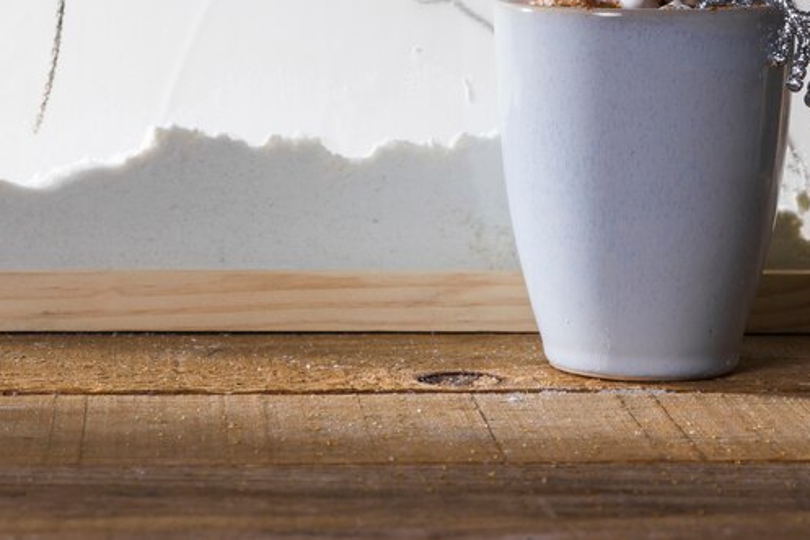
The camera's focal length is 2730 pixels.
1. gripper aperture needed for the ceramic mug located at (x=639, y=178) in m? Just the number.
0.078
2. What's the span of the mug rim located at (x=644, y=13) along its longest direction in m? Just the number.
0.082
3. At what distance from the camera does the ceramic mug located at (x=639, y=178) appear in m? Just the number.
0.781
